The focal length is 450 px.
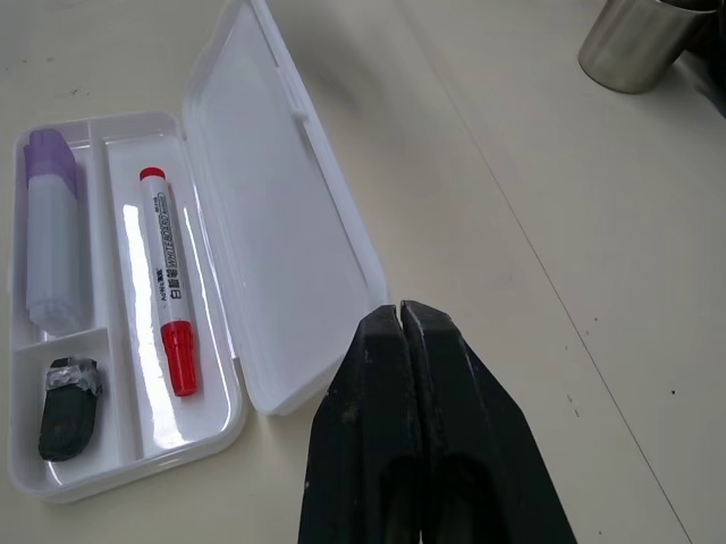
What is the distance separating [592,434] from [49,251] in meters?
0.281

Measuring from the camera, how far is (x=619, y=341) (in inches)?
9.92

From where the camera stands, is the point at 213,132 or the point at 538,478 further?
the point at 213,132

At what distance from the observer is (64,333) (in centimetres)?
20.7

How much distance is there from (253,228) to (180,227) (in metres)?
0.062

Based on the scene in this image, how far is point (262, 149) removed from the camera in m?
0.200

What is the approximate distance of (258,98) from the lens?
0.205m

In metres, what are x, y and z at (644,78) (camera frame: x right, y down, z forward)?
(0.237, -0.160, 0.361)

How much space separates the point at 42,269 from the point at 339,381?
0.639ft

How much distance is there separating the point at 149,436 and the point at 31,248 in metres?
0.107

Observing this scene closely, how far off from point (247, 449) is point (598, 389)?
0.597ft

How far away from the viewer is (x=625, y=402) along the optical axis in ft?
0.765

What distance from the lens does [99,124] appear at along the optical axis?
0.272 meters

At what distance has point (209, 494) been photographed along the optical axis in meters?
0.185

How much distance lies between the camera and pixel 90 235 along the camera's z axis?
0.239 m

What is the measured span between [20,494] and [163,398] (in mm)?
64

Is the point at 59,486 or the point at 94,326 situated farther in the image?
the point at 94,326

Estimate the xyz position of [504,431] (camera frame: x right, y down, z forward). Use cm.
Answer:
(2.1, 2.2, 6.2)

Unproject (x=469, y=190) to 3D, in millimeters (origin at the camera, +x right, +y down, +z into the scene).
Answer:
(74, -54, 293)

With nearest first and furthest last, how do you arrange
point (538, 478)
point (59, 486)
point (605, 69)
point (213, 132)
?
1. point (538, 478)
2. point (59, 486)
3. point (213, 132)
4. point (605, 69)

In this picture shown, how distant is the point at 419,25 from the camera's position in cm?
38.8

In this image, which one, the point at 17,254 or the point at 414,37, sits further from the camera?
the point at 414,37

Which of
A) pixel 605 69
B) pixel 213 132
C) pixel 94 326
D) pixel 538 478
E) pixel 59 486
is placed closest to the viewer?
pixel 538 478
